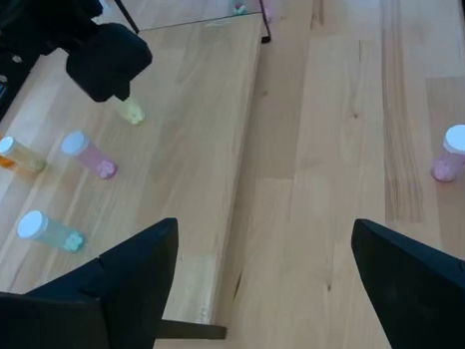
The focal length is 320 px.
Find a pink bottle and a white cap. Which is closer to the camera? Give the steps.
Pink bottle: pixel (77, 146), depth: about 32.7 cm
White cap: pixel (463, 138), depth: about 26.9 cm
Comparison: 26.9 < 32.7
Answer: white cap
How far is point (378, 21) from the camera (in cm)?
43.9
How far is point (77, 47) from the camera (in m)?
0.25
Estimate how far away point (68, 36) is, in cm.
26.2
